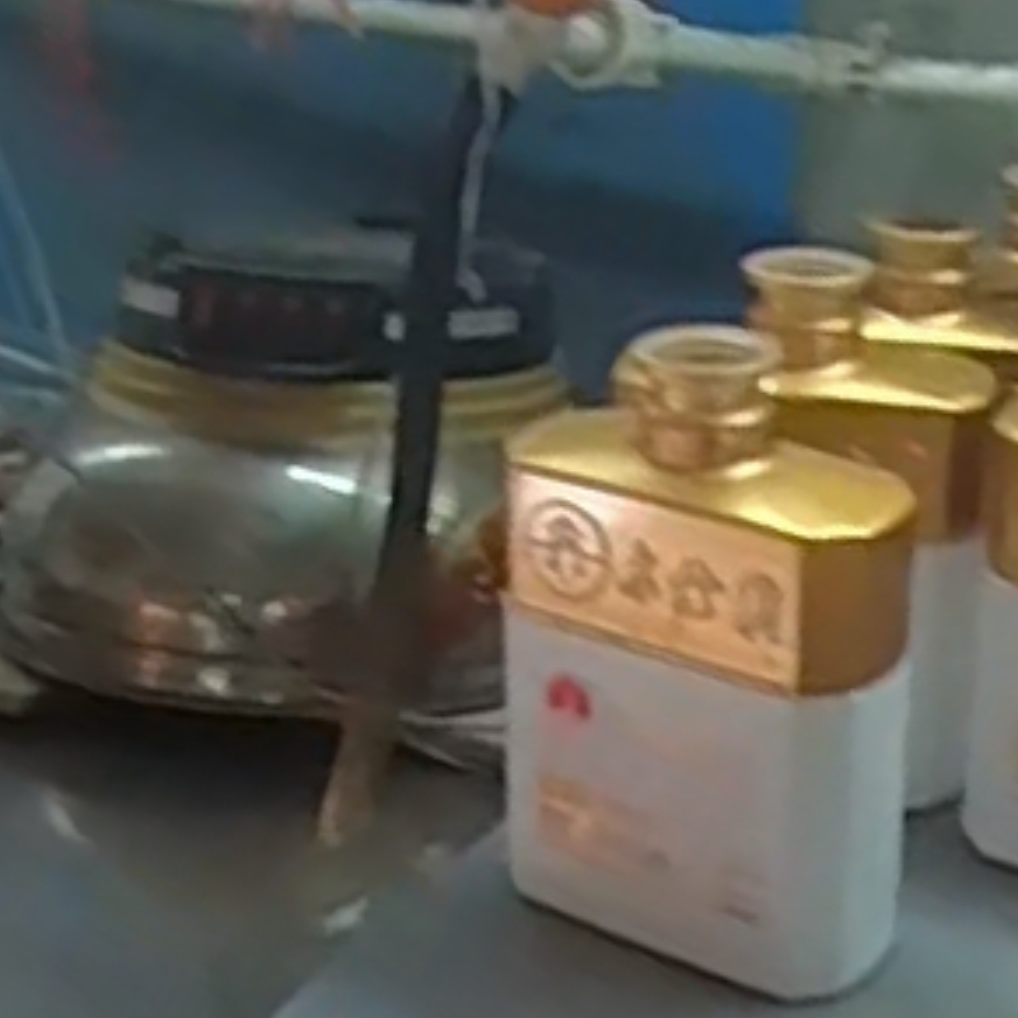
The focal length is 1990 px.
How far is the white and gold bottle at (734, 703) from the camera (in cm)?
53.2
